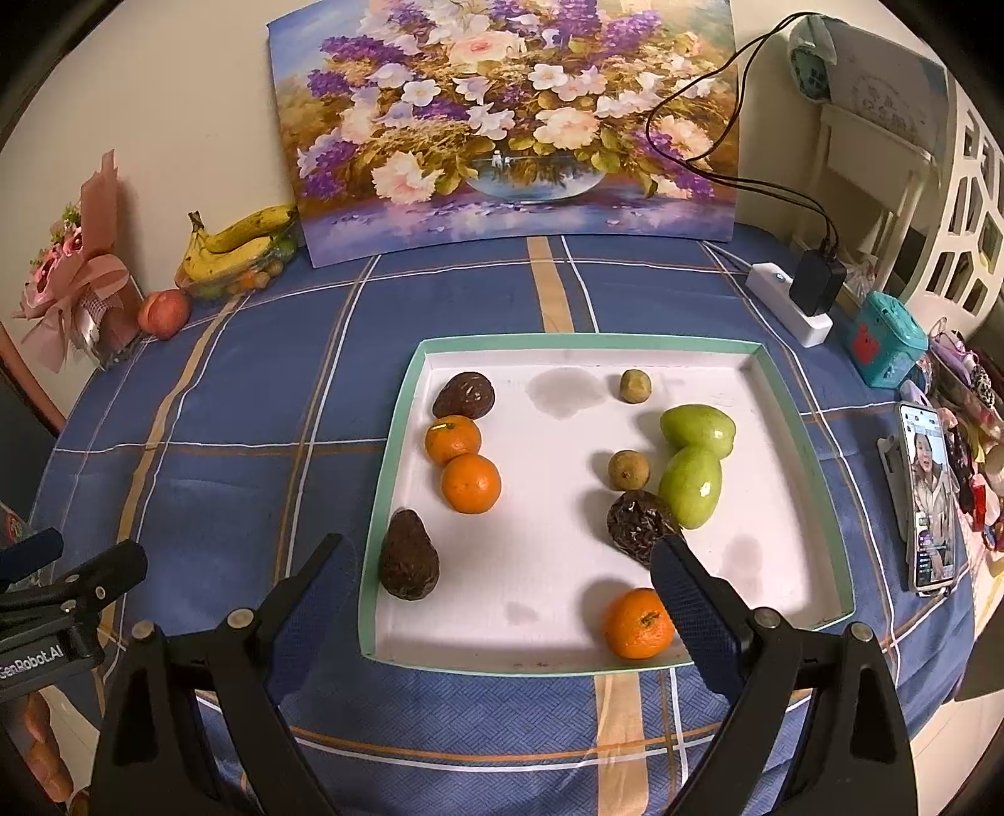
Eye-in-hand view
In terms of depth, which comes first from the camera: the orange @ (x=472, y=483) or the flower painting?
orange
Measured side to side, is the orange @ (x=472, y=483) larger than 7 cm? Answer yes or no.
no
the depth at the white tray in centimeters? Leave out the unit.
20.9
